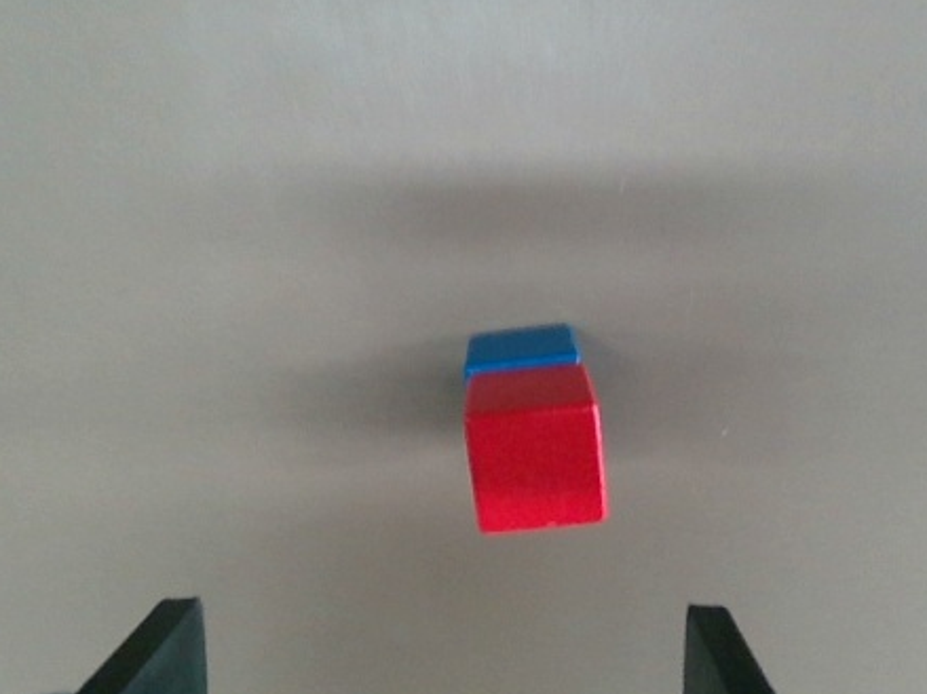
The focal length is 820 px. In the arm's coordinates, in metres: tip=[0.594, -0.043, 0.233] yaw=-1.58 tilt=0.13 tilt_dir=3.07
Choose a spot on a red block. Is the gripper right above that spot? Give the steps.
Red block: pixel (539, 448)
Where the gripper would land: (480, 342)
Gap right in the image: about 0.023 m
Gap up in the image: about -0.018 m
Image right, in the arm's axes = (cos(yaw), sin(yaw)) = (cos(-1.58), sin(-1.58)) = (-0.009, -1.000)
Image up, in the arm's axes = (-sin(yaw), cos(yaw)) = (1.000, -0.009)
Move = gap right * image right + gap up * image up = 0.023 * (-0.009, -1.000) + (-0.018) * (1.000, -0.009) = (-0.018, -0.023) m
New position = tip + move = (0.594, -0.043) + (-0.018, -0.023) = (0.576, -0.066) m
Length of the move = sqrt((-0.018)^2 + (-0.023)^2) = 0.029 m
Lined up (within 0.02 m)? 0.029 >= 0.02, so no
